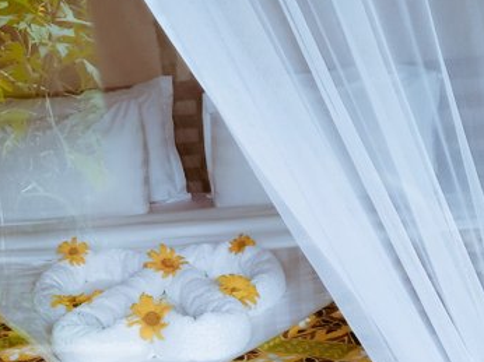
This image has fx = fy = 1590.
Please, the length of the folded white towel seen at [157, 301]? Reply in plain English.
The true length of the folded white towel seen at [157, 301], not its pixel size, is 2.0 feet.
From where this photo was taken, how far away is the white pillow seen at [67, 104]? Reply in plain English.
In camera coordinates, the white pillow seen at [67, 104] has a depth of 13.0 feet.
